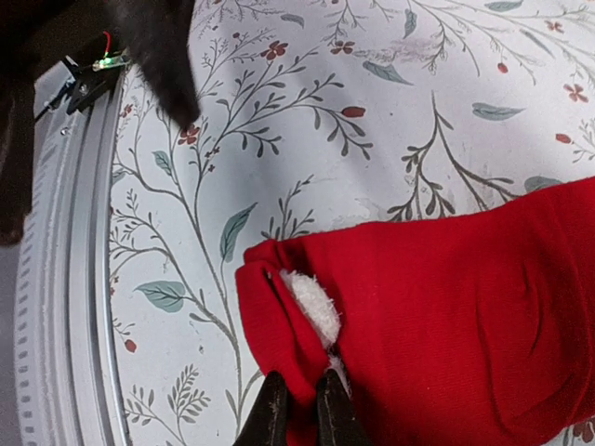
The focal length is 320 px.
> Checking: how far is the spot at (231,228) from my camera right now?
About 13.8cm.
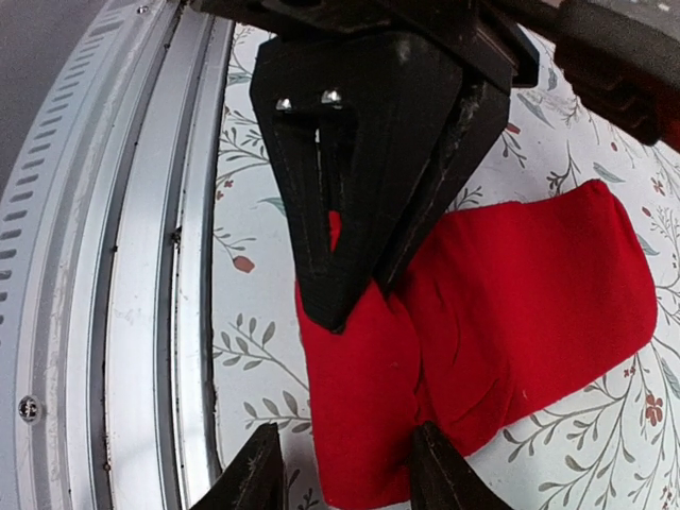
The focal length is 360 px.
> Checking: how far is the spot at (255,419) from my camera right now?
About 10.9cm.
